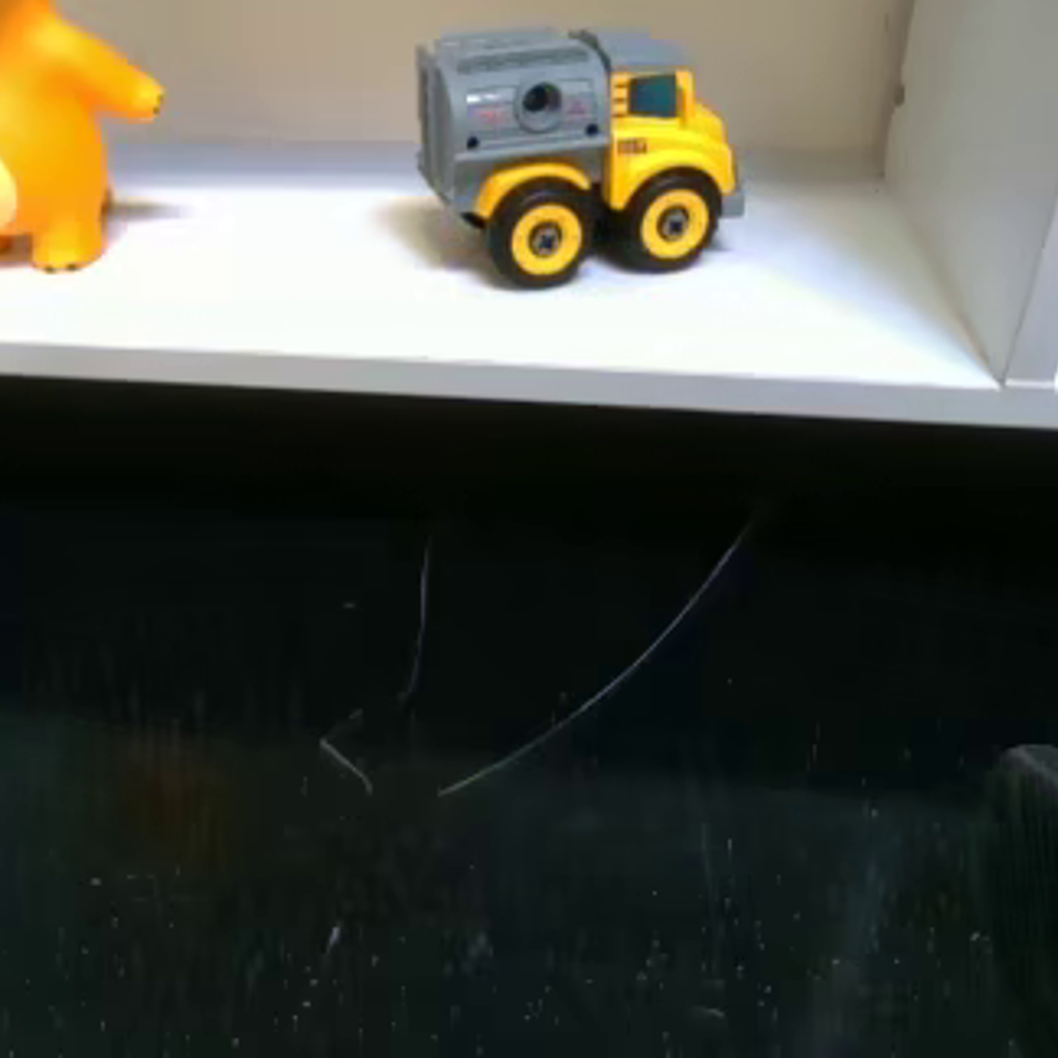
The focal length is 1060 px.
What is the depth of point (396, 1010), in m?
0.235
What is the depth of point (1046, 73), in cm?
26.0
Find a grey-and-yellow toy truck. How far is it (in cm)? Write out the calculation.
Pixel: (576, 145)
Opposite edges: (571, 34), (586, 252)
Size in pixels = √((586 - 571)² + (252 - 34)²) = 219 px
Actual size ≈ 6.5 cm
Distance from the camera = focal length × actual size / size in pixels = 1060 × 6.5 / 219 = 31.5 cm
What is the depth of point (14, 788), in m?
0.293
